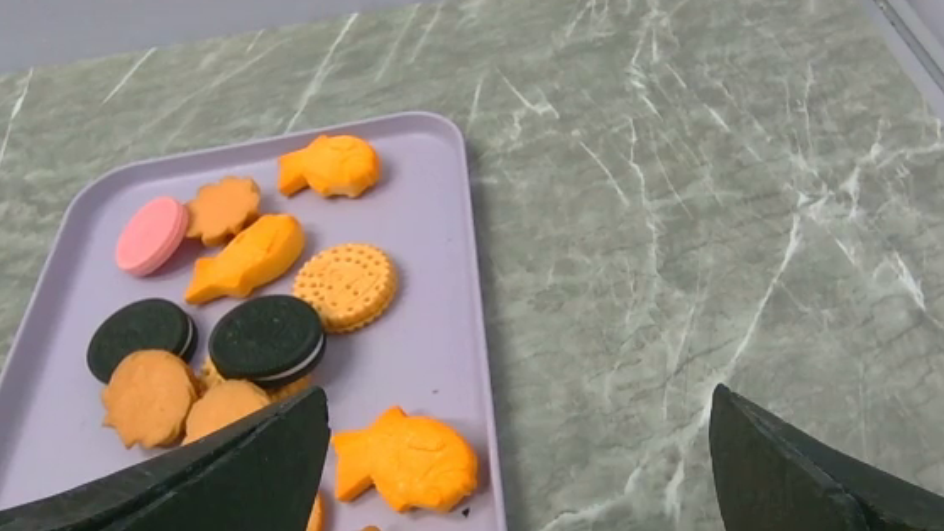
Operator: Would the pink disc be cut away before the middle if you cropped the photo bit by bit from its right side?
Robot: no
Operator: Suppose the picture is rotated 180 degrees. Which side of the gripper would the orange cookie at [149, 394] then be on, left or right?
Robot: right
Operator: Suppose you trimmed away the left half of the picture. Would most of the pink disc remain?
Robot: no
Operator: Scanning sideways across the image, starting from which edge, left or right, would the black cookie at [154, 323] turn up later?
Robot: right
